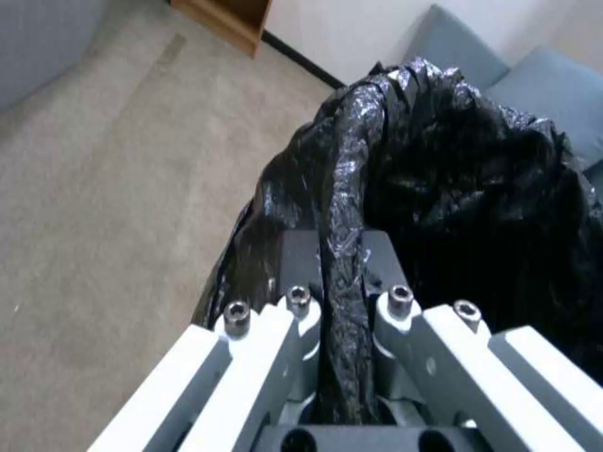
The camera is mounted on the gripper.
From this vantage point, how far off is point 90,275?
roughly 487 millimetres
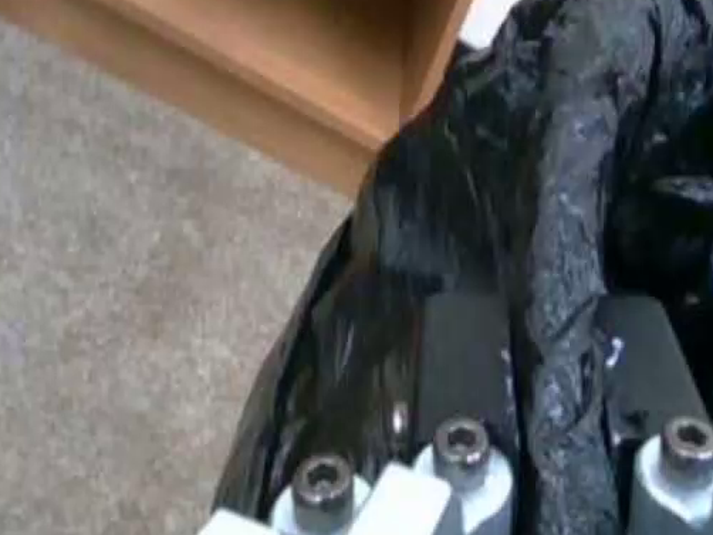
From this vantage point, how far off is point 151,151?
roughly 637 millimetres
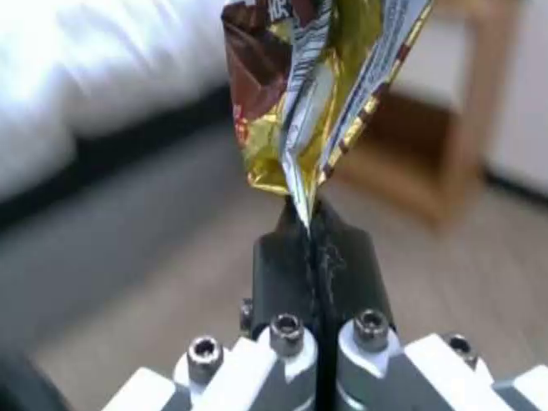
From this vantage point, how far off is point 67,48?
roughly 622 millimetres
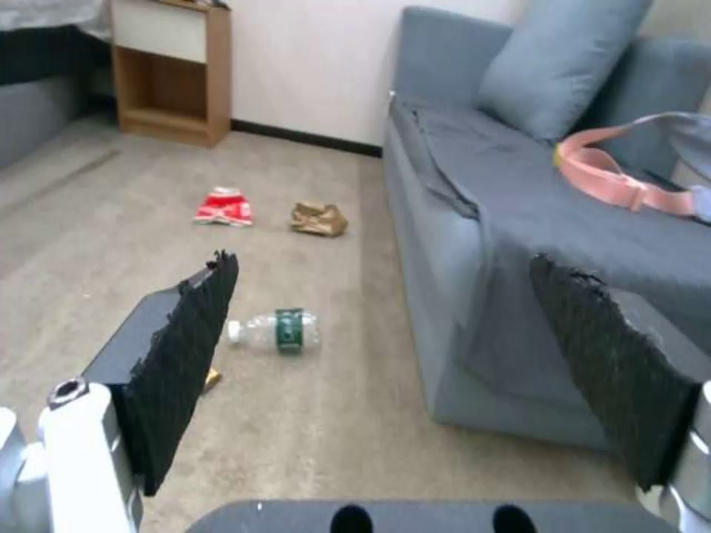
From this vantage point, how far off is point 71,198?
roughly 1089 millimetres
